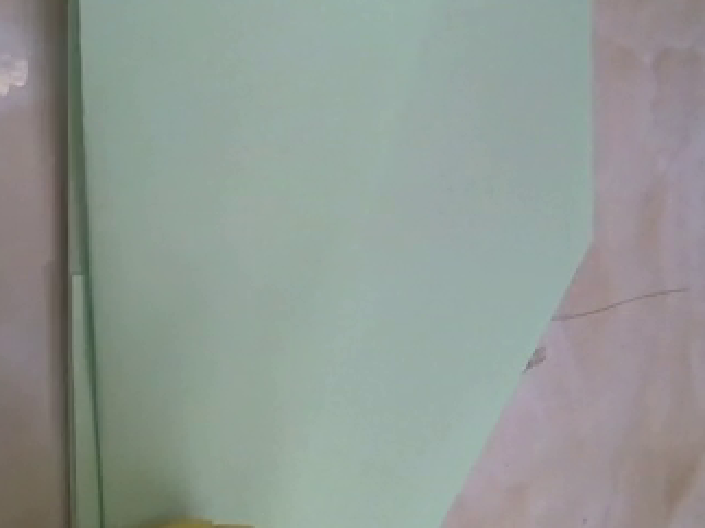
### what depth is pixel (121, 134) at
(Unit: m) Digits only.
0.082

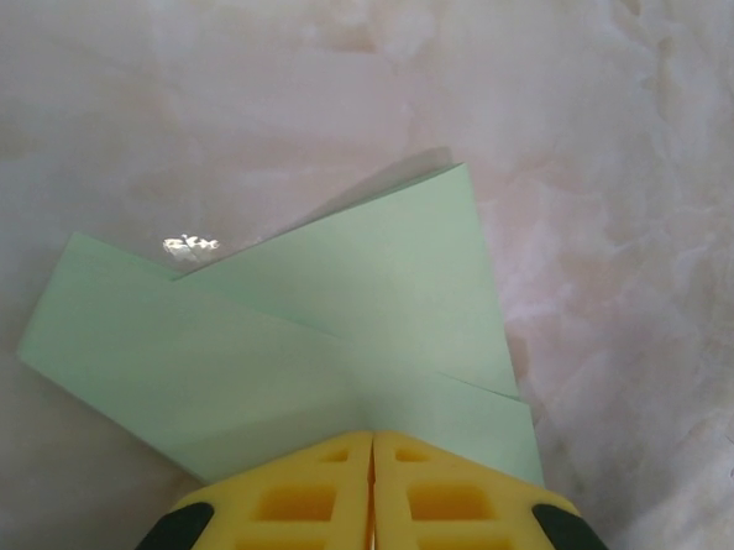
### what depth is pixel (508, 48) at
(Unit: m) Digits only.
0.103

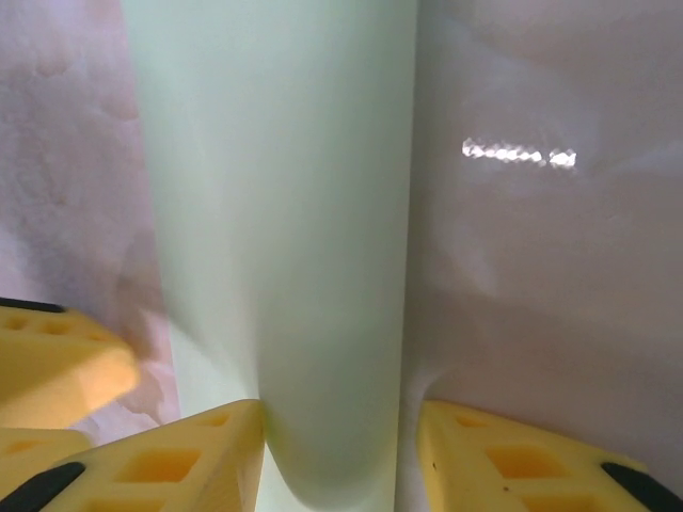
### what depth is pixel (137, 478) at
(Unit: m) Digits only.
0.067

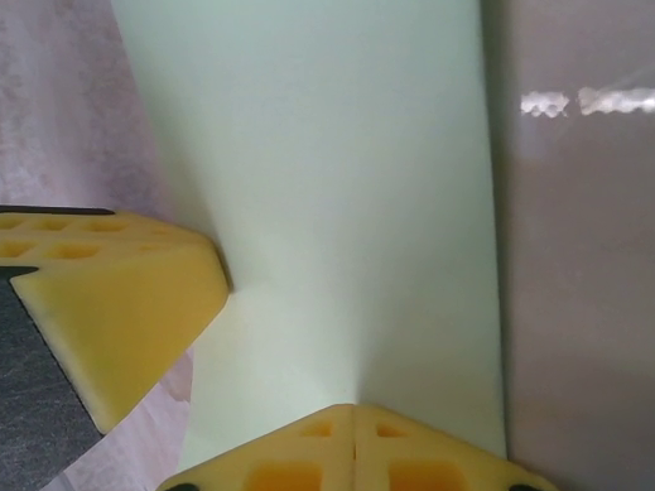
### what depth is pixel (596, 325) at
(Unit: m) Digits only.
0.053

